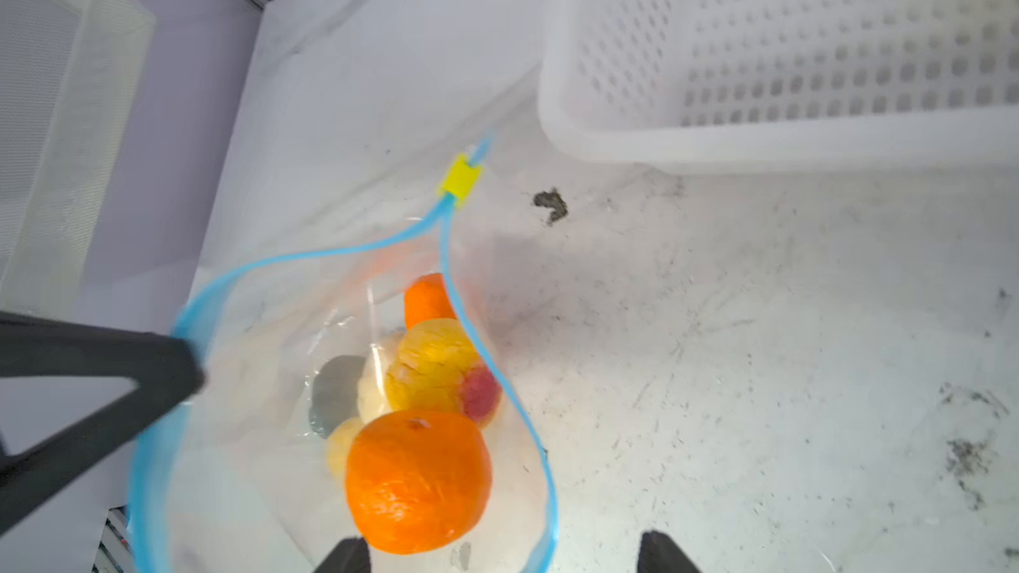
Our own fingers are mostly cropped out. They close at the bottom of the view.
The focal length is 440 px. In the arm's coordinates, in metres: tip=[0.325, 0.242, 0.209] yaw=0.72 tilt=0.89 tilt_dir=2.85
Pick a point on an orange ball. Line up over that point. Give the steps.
Orange ball: pixel (418, 462)
Spot straight below the gripper: (676, 476)
Gap right in the picture ≈ -0.072 m
Gap up in the picture ≈ 0.013 m
Picture right, in the arm's axes = (cos(yaw), sin(yaw)) = (cos(0.72), sin(0.72)) = (0.752, 0.659)
Picture up, in the arm's axes = (-sin(yaw), cos(yaw)) = (-0.659, 0.752)
Move = gap right · picture right + gap up · picture up = -0.072 · (0.752, 0.659) + 0.013 · (-0.659, 0.752) = (-0.063, -0.038) m
New position = tip + move = (0.325, 0.242) + (-0.063, -0.038) = (0.262, 0.204) m
Length of the move = √((-0.063)² + (-0.038)²) = 0.074 m
Lined up before the move (within 0.02 m)? 0.074 ≥ 0.02, so no
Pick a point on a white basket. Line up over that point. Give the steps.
White basket: pixel (742, 51)
Spot straight below the gripper: (676, 476)
Gap right in the picture ≈ 0.065 m
Gap up in the picture ≈ 0.233 m
Picture right, in the arm's axes = (cos(yaw), sin(yaw)) = (cos(0.72), sin(0.72)) = (0.752, 0.659)
Picture up, in the arm's axes = (-sin(yaw), cos(yaw)) = (-0.659, 0.752)
Move = gap right · picture right + gap up · picture up = 0.065 · (0.752, 0.659) + 0.233 · (-0.659, 0.752) = (-0.105, 0.218) m
New position = tip + move = (0.325, 0.242) + (-0.105, 0.218) = (0.220, 0.460) m
Length of the move = √((-0.105)² + 0.218²) = 0.242 m
Lined up before the move (within 0.02 m)? 0.242 ≥ 0.02, so no
